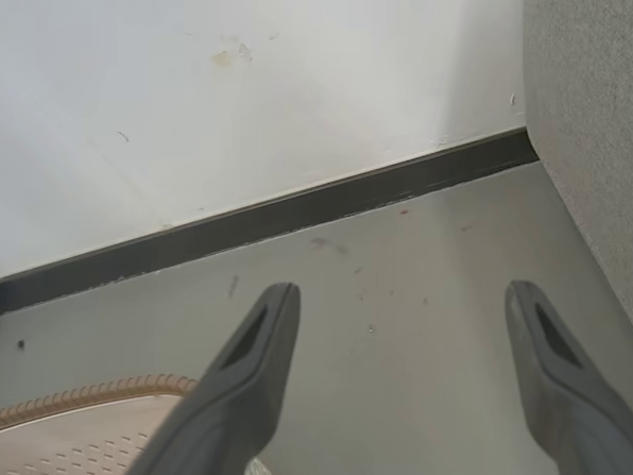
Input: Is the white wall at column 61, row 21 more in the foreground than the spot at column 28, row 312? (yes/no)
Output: yes
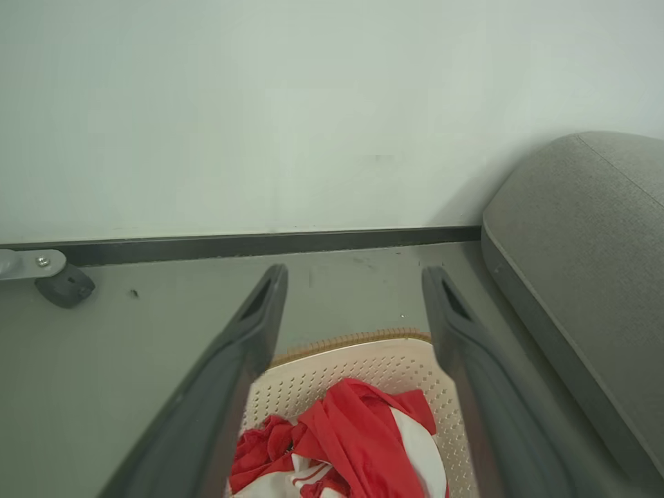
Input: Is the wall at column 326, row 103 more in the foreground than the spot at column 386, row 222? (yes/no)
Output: yes
